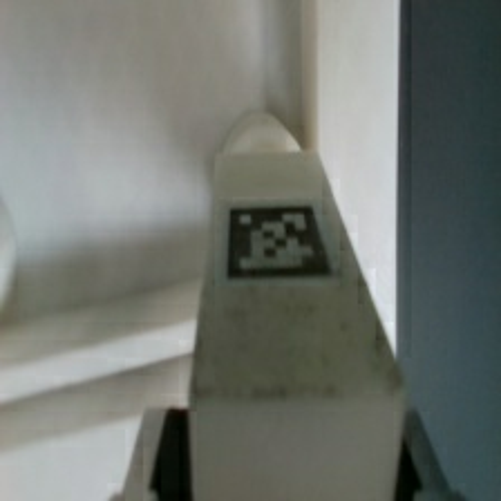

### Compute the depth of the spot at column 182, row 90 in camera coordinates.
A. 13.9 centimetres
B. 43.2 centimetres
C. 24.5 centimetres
A

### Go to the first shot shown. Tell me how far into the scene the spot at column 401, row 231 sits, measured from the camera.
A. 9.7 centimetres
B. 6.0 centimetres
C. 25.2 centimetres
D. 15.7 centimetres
D

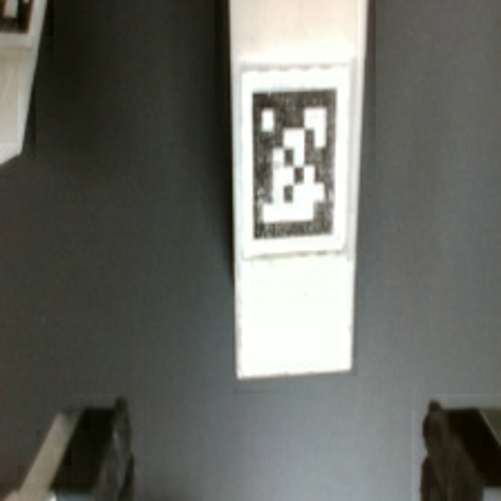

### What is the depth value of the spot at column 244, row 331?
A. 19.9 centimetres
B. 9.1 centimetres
B

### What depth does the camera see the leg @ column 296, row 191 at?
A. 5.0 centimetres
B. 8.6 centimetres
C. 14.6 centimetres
B

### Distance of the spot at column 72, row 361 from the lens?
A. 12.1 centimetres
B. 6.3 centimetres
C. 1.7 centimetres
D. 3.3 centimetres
A

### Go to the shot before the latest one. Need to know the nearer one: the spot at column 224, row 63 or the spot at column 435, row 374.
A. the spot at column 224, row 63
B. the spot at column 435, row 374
A

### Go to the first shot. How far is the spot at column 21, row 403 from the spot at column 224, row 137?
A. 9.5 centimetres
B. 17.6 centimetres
A

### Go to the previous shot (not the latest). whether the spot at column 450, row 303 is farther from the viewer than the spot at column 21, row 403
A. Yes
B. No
A

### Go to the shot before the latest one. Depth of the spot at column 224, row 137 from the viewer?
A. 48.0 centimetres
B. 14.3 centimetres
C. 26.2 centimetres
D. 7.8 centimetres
B

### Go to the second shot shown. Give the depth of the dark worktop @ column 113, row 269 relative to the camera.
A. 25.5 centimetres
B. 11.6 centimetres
B

